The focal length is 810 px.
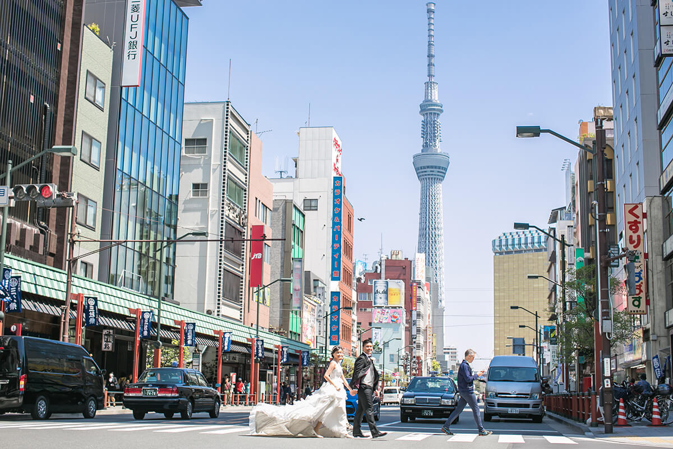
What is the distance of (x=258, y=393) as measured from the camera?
5472 centimetres

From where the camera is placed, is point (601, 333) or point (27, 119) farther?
point (27, 119)

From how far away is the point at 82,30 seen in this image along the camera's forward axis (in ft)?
141

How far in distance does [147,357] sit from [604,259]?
96.7 ft

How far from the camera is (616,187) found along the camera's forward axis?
5753 cm

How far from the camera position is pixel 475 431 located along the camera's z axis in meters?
20.5

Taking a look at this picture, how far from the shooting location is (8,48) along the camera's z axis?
37.2 m

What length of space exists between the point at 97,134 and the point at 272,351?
25.3 meters

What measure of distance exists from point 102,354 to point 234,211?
2231cm

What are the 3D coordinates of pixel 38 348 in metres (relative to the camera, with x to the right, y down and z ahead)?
(-7.84, 3.26, 21.47)

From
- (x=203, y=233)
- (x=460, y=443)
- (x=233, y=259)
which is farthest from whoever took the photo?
(x=233, y=259)

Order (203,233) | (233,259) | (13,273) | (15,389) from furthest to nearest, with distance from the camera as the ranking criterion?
1. (233,259)
2. (203,233)
3. (13,273)
4. (15,389)

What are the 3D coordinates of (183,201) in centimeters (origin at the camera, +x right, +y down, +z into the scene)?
(-1170, -178, 6238)

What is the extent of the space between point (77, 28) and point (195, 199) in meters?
21.3

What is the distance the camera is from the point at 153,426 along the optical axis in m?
19.0

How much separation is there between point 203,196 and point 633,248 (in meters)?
32.7

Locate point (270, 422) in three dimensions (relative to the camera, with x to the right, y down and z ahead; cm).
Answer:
(-132, 394, 1620)

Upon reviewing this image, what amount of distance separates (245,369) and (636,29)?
40.2 meters

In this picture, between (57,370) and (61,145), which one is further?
(61,145)

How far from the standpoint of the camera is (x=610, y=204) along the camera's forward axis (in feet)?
214

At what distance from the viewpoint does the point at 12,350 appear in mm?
20625

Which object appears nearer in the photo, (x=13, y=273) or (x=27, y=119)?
(x=13, y=273)

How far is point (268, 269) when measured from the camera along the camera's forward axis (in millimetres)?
72188
